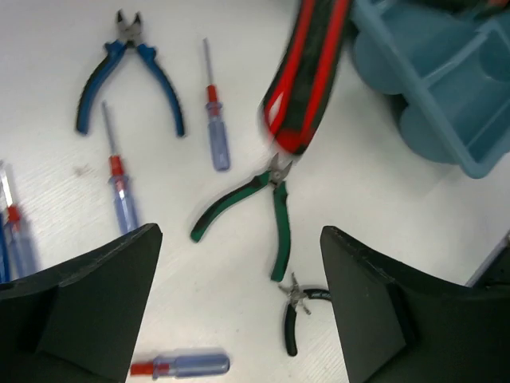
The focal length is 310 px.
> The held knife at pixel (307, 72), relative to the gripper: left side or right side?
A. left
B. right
B
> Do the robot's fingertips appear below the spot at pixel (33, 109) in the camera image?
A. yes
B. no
A
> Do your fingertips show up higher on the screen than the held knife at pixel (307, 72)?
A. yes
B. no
B
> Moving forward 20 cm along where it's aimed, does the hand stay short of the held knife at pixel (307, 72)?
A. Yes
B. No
B
